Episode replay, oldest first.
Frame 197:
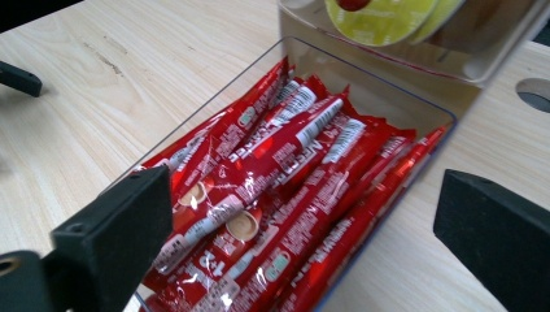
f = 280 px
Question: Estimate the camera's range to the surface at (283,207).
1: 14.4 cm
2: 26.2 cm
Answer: 1

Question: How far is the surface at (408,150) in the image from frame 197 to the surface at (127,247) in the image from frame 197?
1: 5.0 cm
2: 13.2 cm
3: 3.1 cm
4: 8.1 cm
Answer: 2

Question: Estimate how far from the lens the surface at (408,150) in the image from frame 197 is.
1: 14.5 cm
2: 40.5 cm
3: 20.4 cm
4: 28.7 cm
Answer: 1

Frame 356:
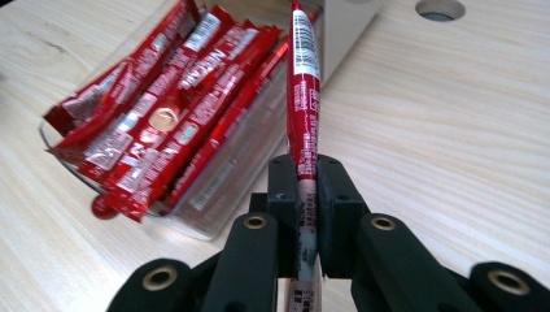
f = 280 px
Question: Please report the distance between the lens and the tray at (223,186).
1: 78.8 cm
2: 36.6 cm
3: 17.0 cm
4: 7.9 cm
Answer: 3

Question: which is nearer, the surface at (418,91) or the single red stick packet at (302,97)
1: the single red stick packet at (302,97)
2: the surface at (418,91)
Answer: 1

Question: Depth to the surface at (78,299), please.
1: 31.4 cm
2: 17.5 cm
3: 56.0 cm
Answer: 2

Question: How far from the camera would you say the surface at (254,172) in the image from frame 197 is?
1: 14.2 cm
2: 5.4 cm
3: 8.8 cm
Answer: 1

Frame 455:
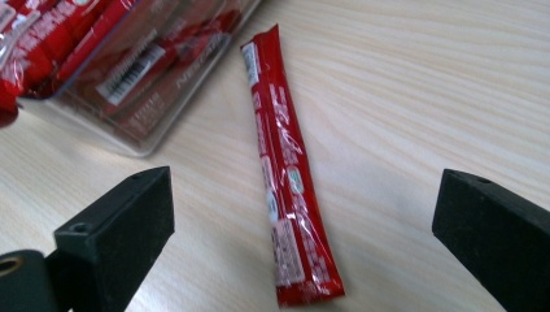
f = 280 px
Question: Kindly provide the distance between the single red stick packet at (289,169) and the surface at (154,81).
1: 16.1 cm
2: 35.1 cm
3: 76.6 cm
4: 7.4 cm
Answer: 4

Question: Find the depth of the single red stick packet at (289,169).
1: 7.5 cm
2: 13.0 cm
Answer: 2

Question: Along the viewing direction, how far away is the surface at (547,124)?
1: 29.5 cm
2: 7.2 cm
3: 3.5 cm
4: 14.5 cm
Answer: 4

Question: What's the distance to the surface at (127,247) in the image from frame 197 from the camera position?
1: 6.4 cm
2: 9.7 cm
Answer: 1

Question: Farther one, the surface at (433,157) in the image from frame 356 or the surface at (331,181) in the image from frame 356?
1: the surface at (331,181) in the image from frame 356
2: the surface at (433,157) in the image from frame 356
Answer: 2

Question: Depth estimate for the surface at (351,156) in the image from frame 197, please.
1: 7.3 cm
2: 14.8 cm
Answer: 2

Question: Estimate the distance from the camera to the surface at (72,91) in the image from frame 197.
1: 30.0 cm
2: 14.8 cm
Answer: 1

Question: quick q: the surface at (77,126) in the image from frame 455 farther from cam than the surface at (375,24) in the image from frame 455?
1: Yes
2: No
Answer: 2

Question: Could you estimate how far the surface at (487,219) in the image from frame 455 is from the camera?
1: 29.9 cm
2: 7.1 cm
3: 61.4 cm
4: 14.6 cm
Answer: 2

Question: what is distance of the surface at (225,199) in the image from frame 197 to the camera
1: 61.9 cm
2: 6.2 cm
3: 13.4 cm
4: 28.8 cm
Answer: 3

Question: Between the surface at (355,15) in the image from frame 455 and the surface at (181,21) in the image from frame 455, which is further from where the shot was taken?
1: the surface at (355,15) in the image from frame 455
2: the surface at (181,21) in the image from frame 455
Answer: 1

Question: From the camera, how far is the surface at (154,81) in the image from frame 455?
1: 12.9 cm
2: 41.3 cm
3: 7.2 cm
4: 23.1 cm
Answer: 1

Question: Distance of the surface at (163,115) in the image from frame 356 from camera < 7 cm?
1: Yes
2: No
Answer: 2

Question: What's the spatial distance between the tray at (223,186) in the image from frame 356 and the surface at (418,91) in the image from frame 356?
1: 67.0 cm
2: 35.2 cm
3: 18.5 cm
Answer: 3

